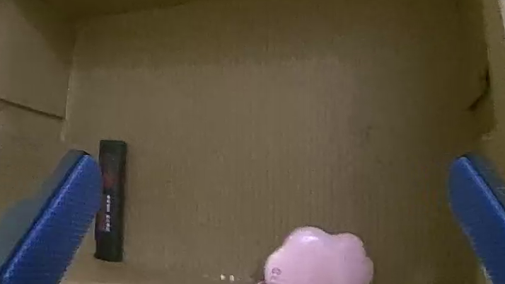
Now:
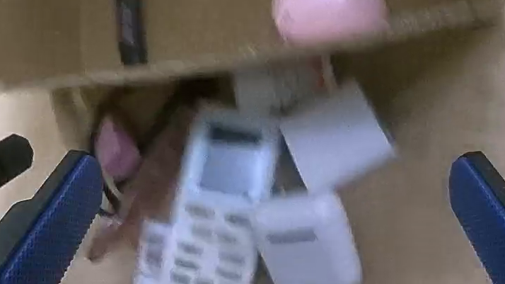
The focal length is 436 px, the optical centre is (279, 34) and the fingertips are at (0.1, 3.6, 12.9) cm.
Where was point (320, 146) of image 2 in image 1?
out of view
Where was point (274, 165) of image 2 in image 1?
out of view
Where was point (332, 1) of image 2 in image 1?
[322, 261]
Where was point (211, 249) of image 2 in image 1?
out of view
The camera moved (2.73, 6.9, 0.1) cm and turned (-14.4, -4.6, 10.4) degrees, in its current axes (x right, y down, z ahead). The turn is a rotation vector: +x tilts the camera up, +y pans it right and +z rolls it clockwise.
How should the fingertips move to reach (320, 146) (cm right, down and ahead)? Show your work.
Same point in image 1: out of view, so can't triangulate
Depth by eye ≈ 18.3 cm
Right of the camera = (x - centre x) · depth / focal length = (320 - 279) · 18.3 / 436 = 1.7 cm
Down from the camera = (y - centre y) · depth / focal length = (146 - 34) · 18.3 / 436 = 4.7 cm
Offset = (right, down, depth) - fingertips = (1.7, 4.7, 18.3) - (0.1, 3.6, 12.9) = (1.6, 1.1, 5.4) cm
Is that point where the fingertips would close? no
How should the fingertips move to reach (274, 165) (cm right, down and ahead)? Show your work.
Same point in image 1: out of view, so can't triangulate
Depth by eye ≈ 20.0 cm
Right of the camera ≈ -0.3 cm
Down from the camera ≈ 6.2 cm
Offset = (right, down, depth) - fingertips = (-0.3, 6.2, 20.0) - (0.1, 3.6, 12.9) = (-0.4, 2.6, 7.1) cm
Is that point where the fingertips would close? no
